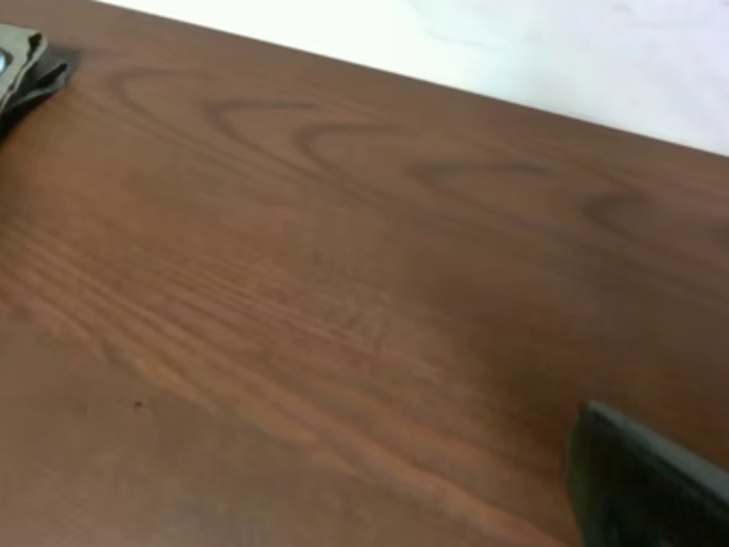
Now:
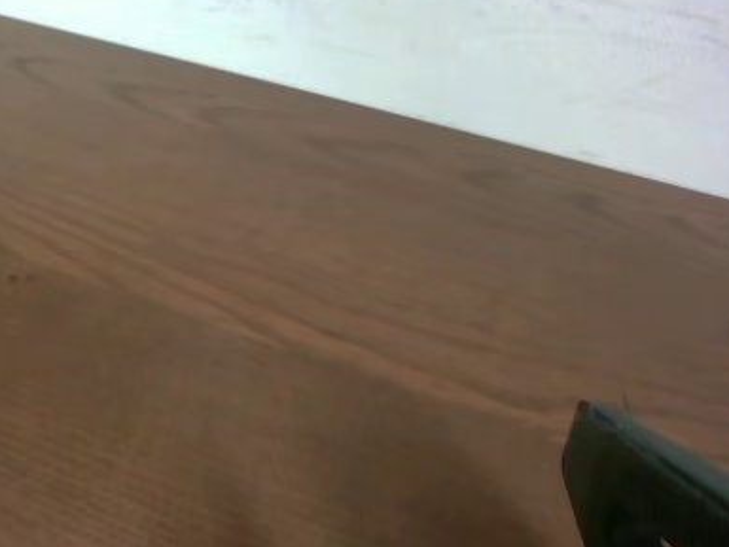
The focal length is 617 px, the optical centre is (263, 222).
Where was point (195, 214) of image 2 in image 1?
[292, 303]
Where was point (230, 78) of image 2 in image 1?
[328, 69]
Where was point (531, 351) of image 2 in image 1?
hidden
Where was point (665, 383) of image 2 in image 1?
out of view
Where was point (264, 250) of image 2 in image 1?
[357, 350]
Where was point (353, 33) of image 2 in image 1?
[464, 24]
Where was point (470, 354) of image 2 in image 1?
[553, 486]
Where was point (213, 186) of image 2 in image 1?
[309, 258]
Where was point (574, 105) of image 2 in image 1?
out of view
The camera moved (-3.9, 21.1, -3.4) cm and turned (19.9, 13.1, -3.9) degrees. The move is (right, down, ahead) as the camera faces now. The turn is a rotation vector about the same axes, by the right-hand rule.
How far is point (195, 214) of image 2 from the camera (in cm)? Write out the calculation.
Match in image 1: (292, 303)
Lens distortion: small
Without the rotation = (292, 303) rotated by (-19.9, -13.1, 3.9) degrees = (129, 543)
Parallax in y = 543 - 214 = 329 px
Pixels from centre = 543 - 222 = 321 px
Depth = (focal length * move down - pixels from centre * move ahead) / parallax = (617 * 21.1 - 321 * (-3.4)) / 329 = (13018.7 - (-1091.4)) / 329 = 14110.1 / 329 = 42.9 cm
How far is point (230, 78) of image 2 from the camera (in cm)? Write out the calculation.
Match in image 1: (328, 69)
Lens distortion: small
Without the rotation = (328, 69) rotated by (-19.9, -13.1, 3.9) degrees = (188, 287)
Parallax in y = 287 - 78 = 209 px
Pixels from centre = 287 - 222 = 65 px
Depth = (focal length * move down - pixels from centre * move ahead) / parallax = (617 * 21.1 - 65 * (-3.4)) / 209 = (13018.7 - (-221)) / 209 = 13239.7 / 209 = 63.3 cm
